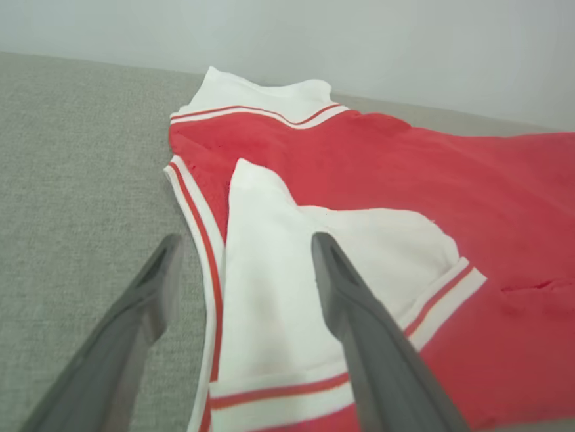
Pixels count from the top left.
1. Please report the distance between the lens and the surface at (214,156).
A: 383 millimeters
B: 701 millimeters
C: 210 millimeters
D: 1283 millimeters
C
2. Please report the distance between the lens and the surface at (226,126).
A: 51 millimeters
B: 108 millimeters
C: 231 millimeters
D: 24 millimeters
C
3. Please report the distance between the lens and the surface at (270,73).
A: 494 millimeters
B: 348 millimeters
A
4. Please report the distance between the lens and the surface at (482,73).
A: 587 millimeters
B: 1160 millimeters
A
